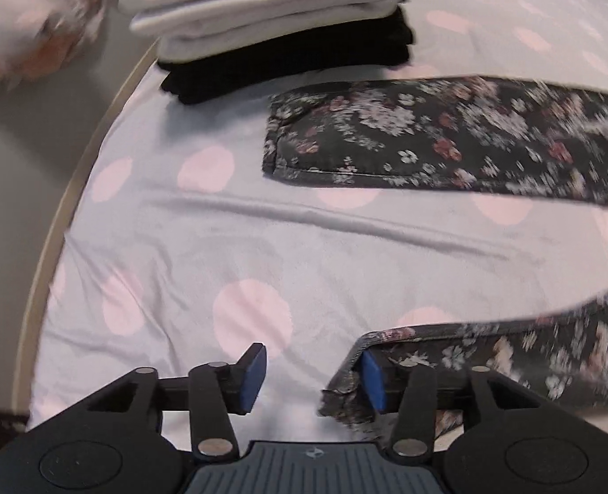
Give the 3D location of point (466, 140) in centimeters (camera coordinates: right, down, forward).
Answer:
(14.9, -10.1, 27.0)

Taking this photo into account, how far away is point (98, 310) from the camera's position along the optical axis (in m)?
0.279

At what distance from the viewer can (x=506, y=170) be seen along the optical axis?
253 millimetres

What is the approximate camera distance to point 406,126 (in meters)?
0.285

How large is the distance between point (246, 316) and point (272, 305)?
0.073ft

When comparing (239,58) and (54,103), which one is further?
(54,103)

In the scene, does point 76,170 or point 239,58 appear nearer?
point 239,58

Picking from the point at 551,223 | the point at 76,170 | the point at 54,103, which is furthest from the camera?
the point at 76,170

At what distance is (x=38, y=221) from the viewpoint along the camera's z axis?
0.898 meters

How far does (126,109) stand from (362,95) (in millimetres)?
342

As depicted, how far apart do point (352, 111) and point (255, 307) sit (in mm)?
199

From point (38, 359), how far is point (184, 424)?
0.716 ft

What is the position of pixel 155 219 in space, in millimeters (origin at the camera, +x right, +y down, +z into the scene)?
(-147, -29, 308)

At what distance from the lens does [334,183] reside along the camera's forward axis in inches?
10.93

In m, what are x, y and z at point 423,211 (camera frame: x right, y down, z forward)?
(0.097, -0.030, 0.257)

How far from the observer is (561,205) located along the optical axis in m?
0.236

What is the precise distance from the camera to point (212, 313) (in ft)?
0.836

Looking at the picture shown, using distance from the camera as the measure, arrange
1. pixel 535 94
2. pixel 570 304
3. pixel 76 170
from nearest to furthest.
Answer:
pixel 570 304
pixel 535 94
pixel 76 170

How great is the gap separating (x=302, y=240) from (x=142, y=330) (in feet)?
0.522

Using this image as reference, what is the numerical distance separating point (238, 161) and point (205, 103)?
0.398 feet

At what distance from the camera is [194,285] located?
0.269m

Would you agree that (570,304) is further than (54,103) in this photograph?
No

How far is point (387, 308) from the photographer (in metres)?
0.231
